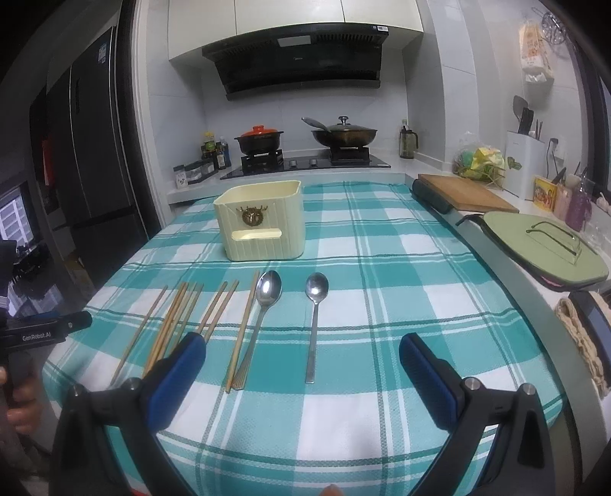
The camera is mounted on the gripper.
**Question:** Can you see whether the smaller spoon at column 317, row 285 or the wooden board is farther from the camera?
(a) the wooden board
(b) the smaller spoon
**Answer:** a

**Question:** Quick check: the cream utensil holder at column 262, row 224 wider than 10 in?
(a) Yes
(b) No
**Answer:** b

